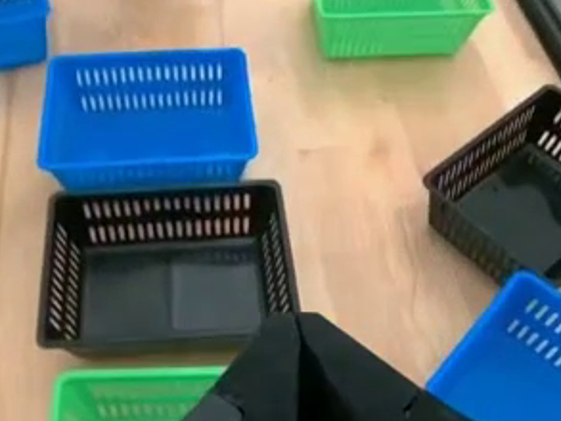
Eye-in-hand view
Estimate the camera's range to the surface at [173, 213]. 0.420 metres
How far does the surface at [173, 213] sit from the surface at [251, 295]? 0.078 metres
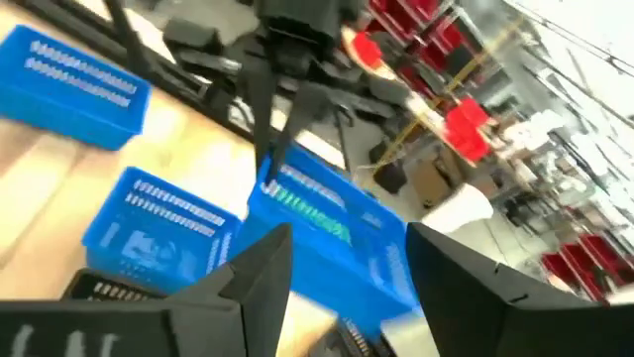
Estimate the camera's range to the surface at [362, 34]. 2.233 metres
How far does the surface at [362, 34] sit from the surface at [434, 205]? 1.818 metres
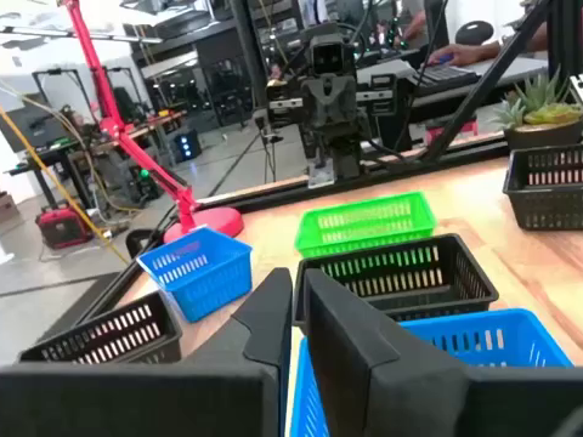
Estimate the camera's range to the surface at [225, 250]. 0.549 metres
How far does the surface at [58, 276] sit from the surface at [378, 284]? 3.719 metres
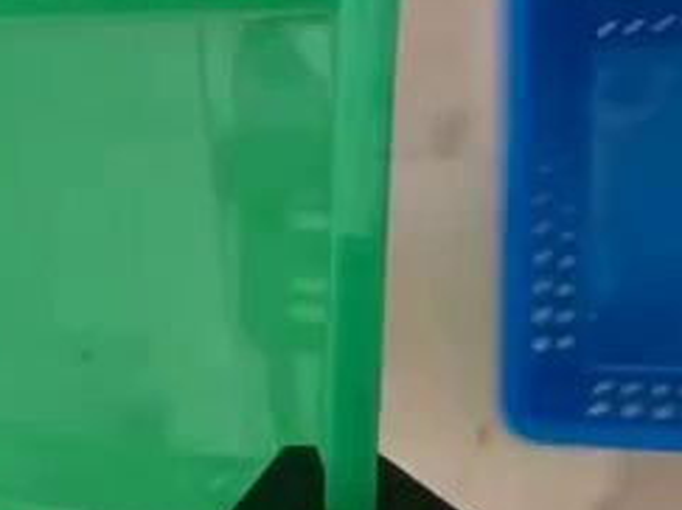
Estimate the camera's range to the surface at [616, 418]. 0.217 metres
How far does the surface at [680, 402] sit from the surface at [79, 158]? 0.159 metres
